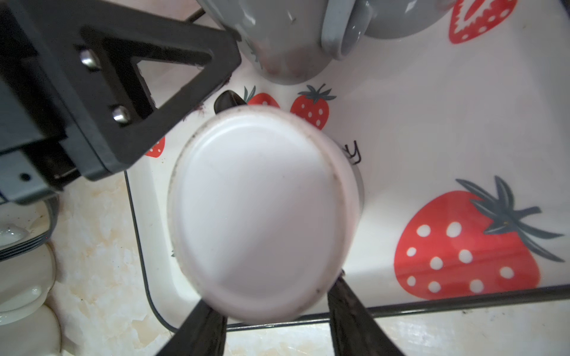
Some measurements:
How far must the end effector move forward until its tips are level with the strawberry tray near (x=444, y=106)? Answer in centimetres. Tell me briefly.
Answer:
About 7.2 centimetres, forward only.
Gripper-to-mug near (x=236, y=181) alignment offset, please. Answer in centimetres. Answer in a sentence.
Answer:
Correction is 1.3 centimetres to the left and 5.3 centimetres up.
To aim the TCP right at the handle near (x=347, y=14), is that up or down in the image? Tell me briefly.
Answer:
Should be up.
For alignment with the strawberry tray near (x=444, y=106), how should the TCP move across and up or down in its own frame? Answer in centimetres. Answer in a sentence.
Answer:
Aligning the claw with the strawberry tray near (x=444, y=106) in the end effector's frame takes 11.3 centimetres to the right and 6.3 centimetres up.
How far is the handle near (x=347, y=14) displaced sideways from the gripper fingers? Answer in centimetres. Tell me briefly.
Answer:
3.9 centimetres to the right, approximately.
